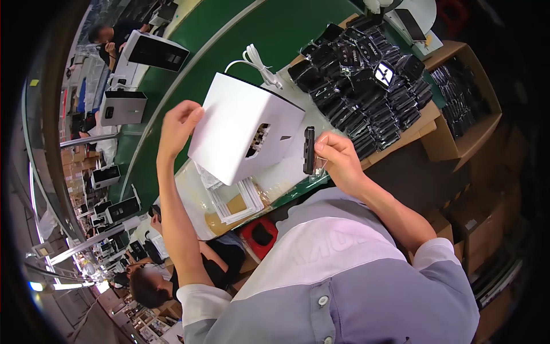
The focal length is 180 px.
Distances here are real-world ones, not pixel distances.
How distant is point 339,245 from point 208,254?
2.968 ft

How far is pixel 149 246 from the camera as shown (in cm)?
128.9

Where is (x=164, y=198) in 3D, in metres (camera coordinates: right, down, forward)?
(-0.232, 0.047, 0.302)

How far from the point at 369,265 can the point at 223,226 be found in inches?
30.06

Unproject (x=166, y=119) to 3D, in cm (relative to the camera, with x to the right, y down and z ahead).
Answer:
(-22.7, -11.2, 29.0)

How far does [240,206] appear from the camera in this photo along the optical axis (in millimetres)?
769

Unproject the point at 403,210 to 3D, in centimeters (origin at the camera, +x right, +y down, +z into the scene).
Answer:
(25.1, 7.1, 28.7)

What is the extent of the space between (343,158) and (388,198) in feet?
0.412

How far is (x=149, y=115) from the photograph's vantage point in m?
0.919

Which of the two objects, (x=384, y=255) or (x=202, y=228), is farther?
(x=202, y=228)

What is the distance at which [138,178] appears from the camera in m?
1.203

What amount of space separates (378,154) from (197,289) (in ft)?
2.054

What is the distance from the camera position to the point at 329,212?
356 millimetres

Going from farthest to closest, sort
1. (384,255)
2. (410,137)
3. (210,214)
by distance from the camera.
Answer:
(210,214) → (410,137) → (384,255)

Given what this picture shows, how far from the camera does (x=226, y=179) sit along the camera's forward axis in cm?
34.9

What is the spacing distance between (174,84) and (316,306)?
3.664 ft

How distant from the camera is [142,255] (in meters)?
1.400

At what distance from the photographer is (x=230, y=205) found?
2.506ft

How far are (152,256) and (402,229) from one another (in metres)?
1.989

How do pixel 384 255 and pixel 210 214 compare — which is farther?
pixel 210 214

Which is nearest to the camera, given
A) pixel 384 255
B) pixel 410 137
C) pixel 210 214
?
pixel 384 255

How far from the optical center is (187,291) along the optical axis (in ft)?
0.760
